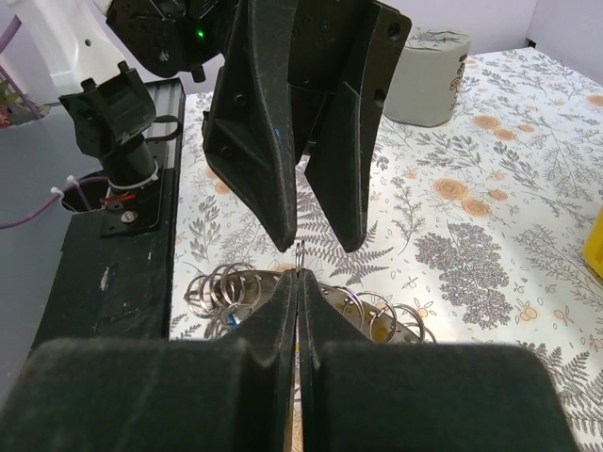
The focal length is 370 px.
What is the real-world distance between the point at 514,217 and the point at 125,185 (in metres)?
0.47

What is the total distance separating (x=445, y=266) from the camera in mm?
372

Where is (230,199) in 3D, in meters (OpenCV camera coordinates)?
(-0.090, -0.039, 0.467)

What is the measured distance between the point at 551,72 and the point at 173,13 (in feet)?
2.28

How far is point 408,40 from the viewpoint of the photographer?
506mm

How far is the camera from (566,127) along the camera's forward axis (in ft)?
1.76

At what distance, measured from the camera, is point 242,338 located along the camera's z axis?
7.8 centimetres

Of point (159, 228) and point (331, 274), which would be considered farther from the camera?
point (159, 228)

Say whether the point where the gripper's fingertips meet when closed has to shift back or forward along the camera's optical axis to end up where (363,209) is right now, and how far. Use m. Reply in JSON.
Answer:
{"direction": "forward", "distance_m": 0.031}

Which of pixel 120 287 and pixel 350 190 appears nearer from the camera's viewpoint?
pixel 350 190

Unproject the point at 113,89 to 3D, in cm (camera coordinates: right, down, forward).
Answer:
(-20.0, -14.9, 38.9)

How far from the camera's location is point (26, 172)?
541mm

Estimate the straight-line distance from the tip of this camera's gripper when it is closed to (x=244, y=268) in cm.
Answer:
24.5

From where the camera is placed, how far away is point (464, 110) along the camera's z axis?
1.925 feet

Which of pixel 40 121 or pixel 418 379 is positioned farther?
pixel 40 121

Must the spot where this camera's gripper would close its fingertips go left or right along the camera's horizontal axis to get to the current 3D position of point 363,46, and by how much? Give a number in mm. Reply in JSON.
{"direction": "right", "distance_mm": 32}

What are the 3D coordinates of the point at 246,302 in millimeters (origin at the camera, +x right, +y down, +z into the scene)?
(-53, 69, 351)

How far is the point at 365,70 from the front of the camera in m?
0.18

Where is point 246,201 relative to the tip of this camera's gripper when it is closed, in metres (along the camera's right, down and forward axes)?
(-0.026, -0.034, 0.037)

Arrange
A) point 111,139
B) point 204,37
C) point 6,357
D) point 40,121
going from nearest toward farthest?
point 204,37, point 6,357, point 111,139, point 40,121

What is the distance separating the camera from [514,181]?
1.503 feet

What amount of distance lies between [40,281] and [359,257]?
34.0 centimetres

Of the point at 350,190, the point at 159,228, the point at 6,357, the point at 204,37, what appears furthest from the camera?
the point at 159,228

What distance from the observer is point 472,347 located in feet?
0.11

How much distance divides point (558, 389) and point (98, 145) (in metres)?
0.49

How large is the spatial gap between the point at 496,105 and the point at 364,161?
20.64 inches

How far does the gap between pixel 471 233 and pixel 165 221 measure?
1.161 ft
